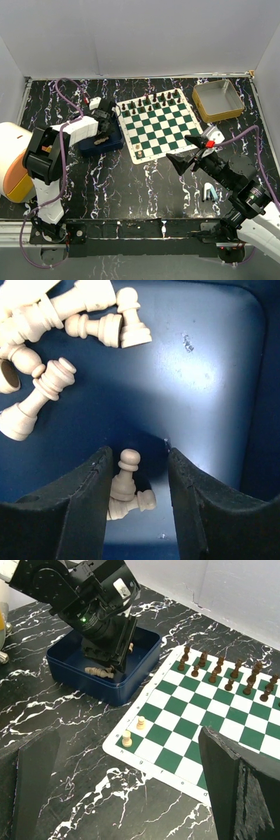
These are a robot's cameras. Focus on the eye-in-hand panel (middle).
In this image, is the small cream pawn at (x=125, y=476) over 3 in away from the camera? Yep
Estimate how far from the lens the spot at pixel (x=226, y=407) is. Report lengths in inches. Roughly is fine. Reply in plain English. The spot at pixel (x=226, y=407) has a depth from the camera of 6 in.
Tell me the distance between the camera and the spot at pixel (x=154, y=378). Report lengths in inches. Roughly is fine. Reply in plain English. The spot at pixel (x=154, y=378) sits 6 in from the camera.
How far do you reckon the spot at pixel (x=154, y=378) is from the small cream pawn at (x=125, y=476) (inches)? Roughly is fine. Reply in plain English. Taking depth into account, the spot at pixel (x=154, y=378) and the small cream pawn at (x=125, y=476) are 2 in apart.
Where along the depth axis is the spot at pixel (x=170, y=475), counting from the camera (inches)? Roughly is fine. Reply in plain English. The distance between the lens and the spot at pixel (x=170, y=475) is 5 in.
